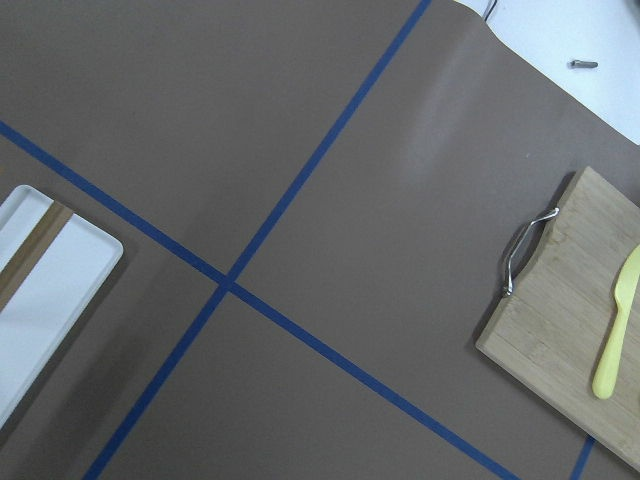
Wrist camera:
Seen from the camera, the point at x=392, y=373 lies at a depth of eighteen inches.
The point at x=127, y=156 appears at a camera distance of seventeen inches.
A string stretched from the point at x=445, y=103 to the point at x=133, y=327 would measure fifteen inches.
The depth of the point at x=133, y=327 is sixteen inches.
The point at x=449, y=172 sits twenty inches from the camera.
